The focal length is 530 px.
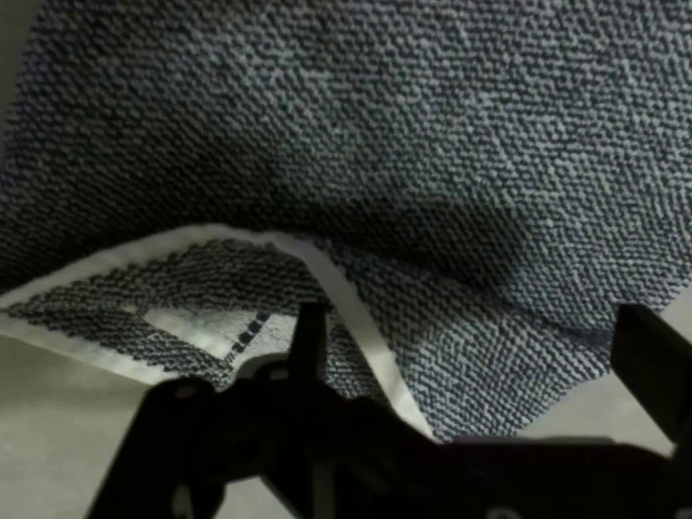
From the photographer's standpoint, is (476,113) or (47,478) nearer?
(476,113)

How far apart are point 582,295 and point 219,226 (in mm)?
138

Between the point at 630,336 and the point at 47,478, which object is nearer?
the point at 630,336

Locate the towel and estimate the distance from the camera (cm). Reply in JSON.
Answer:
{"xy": [417, 130], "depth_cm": 16.9}

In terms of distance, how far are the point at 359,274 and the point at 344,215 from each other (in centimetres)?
2.3

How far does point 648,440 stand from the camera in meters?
0.289

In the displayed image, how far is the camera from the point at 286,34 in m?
0.150

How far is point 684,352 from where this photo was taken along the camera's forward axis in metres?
0.123

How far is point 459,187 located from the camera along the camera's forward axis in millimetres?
179

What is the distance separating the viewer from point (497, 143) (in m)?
0.171

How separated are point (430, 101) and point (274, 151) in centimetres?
5.2

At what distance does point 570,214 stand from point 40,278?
6.92 inches

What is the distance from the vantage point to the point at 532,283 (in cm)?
19.9

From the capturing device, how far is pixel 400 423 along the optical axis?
9.2 centimetres

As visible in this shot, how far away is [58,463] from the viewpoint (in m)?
0.270

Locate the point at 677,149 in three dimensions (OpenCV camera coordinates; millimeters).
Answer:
(112, -37, 173)

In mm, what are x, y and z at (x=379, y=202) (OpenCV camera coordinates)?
(12, -19, 181)

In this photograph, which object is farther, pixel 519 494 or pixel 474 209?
pixel 474 209
